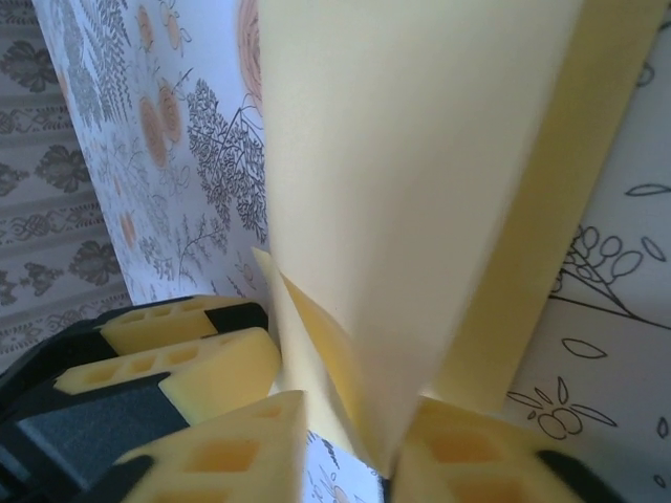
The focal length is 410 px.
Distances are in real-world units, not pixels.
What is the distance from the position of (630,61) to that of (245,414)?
80 mm

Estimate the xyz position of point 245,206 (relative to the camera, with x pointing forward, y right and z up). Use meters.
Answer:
(0.157, -0.035, 0.017)

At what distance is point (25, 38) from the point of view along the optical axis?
546mm

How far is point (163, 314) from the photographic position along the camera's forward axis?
16.2 cm

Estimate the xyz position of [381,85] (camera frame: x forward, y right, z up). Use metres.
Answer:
(0.075, 0.008, 0.030)

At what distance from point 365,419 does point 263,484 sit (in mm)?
38

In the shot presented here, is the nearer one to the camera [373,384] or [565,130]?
[565,130]

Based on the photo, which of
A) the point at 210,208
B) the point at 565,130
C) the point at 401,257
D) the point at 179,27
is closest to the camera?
the point at 565,130

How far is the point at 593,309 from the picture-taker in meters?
0.063

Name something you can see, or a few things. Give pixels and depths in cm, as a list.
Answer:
- sheet (419, 157): 7.1 cm

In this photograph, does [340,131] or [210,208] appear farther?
[210,208]

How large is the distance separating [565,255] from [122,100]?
0.287 meters

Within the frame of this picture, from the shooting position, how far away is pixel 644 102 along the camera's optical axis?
1.99 inches

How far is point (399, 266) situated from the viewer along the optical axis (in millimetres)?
80

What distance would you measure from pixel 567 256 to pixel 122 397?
0.354ft

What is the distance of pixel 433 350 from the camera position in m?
0.075

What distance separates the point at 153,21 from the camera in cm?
18.0

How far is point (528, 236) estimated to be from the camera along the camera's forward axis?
6.5 cm
